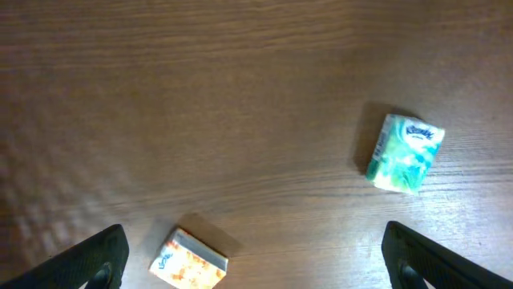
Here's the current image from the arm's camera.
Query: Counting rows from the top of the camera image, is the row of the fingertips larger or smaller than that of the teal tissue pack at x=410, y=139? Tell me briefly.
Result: The row number is larger for the fingertips.
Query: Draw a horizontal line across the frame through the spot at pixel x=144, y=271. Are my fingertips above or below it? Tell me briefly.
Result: In the frame, the fingertips are above the spot at pixel x=144, y=271.
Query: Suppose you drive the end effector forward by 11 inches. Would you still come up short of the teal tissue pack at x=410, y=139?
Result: nope
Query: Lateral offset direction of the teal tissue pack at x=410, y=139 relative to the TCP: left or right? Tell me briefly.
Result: Going by the photo, right.
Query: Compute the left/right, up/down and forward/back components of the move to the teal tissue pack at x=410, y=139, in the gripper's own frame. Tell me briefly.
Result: Go 5.9 inches right, 1.3 inches down and 6.3 inches forward.
